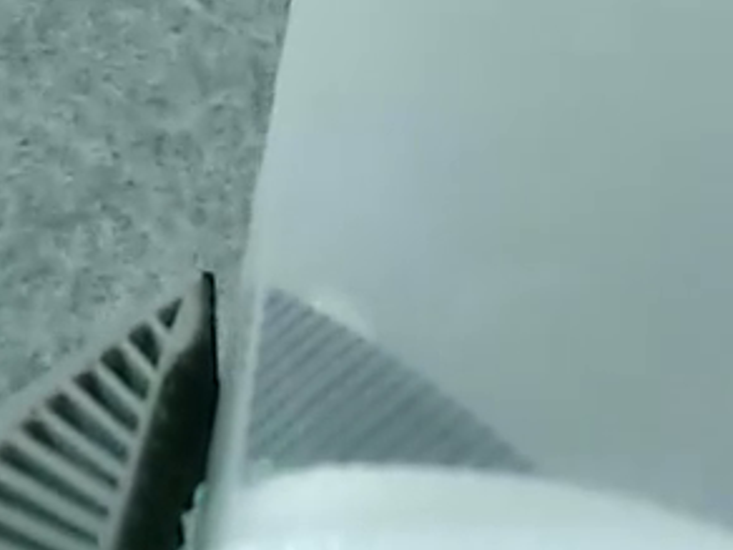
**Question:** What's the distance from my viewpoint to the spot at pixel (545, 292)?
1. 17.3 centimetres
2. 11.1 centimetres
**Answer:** 1.

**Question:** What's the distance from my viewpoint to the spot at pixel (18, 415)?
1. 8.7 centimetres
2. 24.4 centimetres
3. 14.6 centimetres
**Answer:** 1.

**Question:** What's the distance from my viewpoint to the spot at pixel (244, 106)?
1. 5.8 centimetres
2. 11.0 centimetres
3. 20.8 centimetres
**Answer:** 3.

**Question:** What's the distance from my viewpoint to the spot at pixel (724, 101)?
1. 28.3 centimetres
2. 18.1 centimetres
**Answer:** 2.

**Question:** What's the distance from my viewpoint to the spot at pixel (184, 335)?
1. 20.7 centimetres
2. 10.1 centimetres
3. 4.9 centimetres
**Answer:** 2.

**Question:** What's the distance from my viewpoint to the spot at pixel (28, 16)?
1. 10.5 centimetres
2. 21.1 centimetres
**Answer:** 2.

